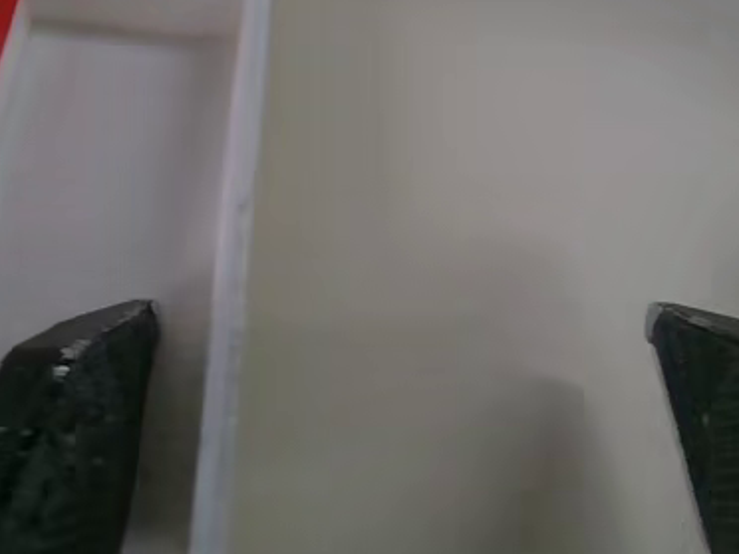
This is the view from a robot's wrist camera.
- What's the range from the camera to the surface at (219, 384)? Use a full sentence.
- The estimated depth of the surface at (219, 384) from the camera is 9.0 centimeters.
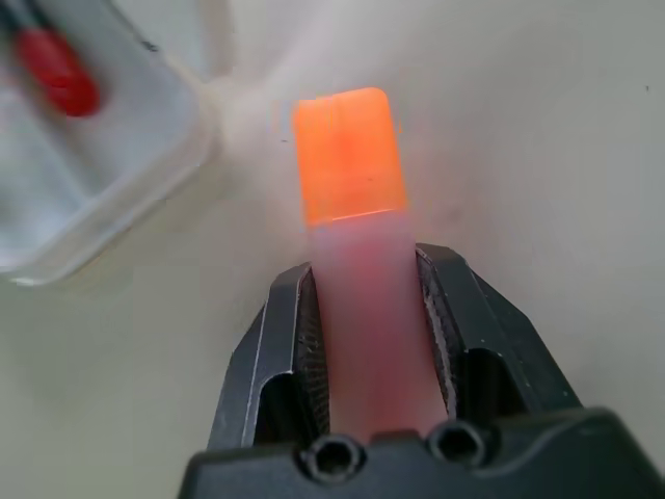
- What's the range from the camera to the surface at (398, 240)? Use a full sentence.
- The estimated depth of the surface at (398, 240) from the camera is 9.0 centimeters.
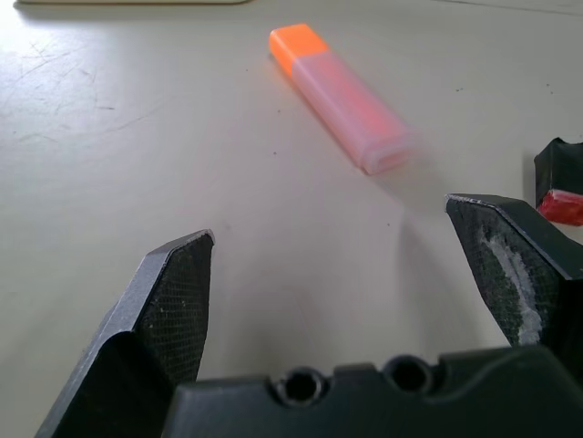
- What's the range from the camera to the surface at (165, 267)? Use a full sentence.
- The estimated depth of the surface at (165, 267) from the camera is 7.4 centimeters.
